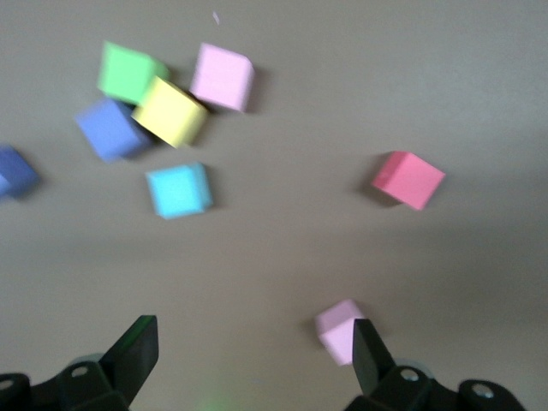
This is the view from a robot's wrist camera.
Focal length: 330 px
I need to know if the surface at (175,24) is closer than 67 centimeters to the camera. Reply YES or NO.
YES
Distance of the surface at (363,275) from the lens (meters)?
0.543 meters
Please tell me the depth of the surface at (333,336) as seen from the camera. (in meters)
0.504 meters
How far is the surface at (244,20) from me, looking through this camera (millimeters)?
465 millimeters
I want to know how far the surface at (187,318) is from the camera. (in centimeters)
56.5 centimeters
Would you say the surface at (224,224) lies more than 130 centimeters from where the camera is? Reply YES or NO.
NO
